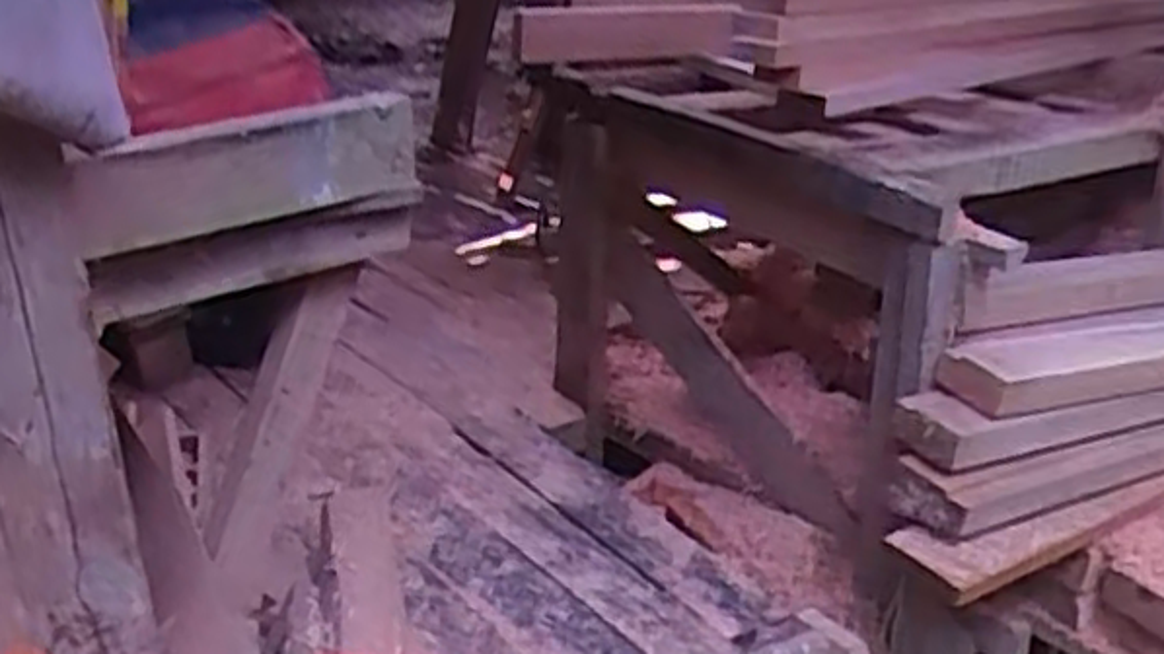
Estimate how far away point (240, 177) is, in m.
0.983
